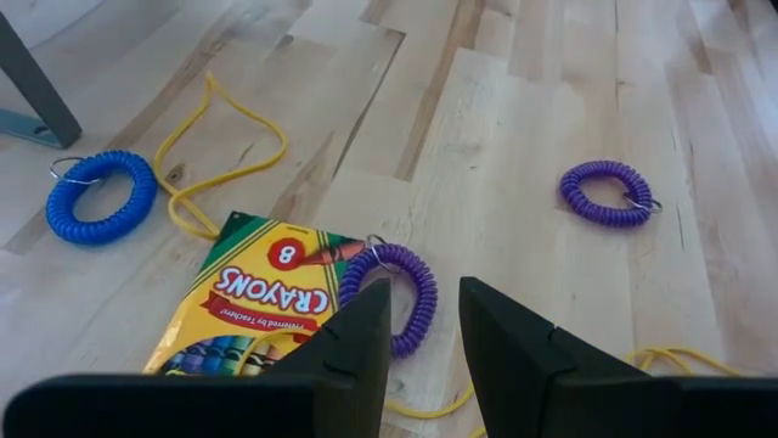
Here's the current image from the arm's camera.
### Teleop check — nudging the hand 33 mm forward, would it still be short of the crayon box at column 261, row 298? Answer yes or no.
Yes.

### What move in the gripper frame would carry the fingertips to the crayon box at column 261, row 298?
Left 0.068 m, down 0.035 m, forward 0.055 m.

